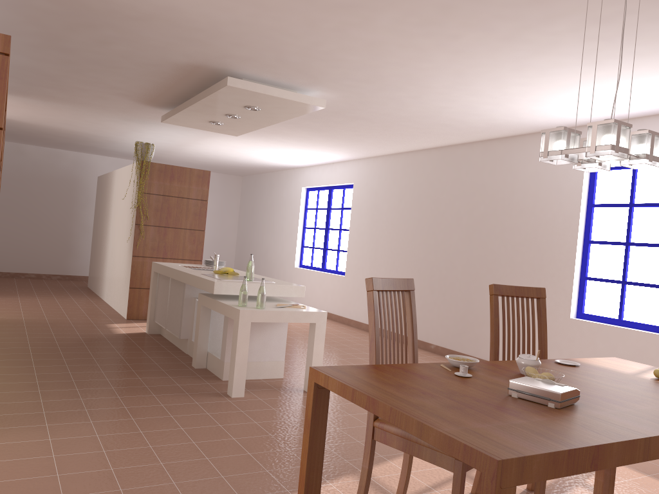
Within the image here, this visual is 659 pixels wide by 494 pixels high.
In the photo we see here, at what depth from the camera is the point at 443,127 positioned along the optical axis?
593 centimetres

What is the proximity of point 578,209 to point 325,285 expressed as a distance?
4.66 m

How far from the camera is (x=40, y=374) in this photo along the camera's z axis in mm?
4295

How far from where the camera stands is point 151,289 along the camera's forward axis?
250 inches

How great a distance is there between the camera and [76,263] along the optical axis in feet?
36.6

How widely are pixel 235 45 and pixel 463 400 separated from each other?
10.1 ft

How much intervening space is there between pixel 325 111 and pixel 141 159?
2735 millimetres

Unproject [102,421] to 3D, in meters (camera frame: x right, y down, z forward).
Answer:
(-1.36, 1.04, 3.41)

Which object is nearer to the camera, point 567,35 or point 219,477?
point 219,477

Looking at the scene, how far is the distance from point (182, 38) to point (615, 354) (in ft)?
14.0

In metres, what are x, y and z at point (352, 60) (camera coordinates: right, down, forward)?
(0.16, -1.33, 4.05)

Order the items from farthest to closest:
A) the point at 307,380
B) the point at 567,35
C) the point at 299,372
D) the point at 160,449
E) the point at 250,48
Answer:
the point at 299,372, the point at 307,380, the point at 250,48, the point at 567,35, the point at 160,449

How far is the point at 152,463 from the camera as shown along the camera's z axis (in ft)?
9.43

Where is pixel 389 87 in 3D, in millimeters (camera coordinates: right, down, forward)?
(491, -1298, 4652)

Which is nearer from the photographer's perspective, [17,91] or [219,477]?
[219,477]

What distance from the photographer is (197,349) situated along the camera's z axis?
4.94m

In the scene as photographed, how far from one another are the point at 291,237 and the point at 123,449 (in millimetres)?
7486

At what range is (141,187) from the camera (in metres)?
7.15

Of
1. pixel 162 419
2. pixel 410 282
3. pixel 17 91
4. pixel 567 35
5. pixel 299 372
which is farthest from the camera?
pixel 17 91

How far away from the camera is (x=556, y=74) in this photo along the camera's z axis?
3938mm

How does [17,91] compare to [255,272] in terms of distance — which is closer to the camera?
[17,91]

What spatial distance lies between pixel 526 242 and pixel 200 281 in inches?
128

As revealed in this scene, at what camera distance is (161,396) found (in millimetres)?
4026
